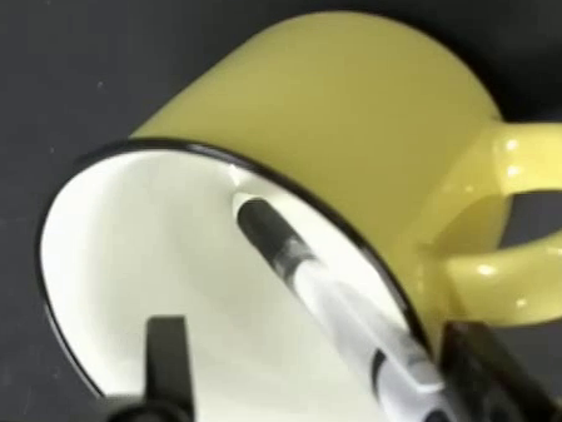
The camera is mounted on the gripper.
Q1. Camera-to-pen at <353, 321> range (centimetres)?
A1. Roughly 17.9 cm.

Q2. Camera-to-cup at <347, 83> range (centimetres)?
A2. Roughly 19.8 cm.

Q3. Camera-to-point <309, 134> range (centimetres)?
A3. Roughly 17.8 cm.

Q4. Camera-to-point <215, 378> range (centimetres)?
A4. Roughly 22.7 cm.

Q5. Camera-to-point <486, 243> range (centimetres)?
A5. Roughly 20.2 cm.

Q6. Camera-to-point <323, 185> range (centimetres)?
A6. Roughly 16.8 cm.

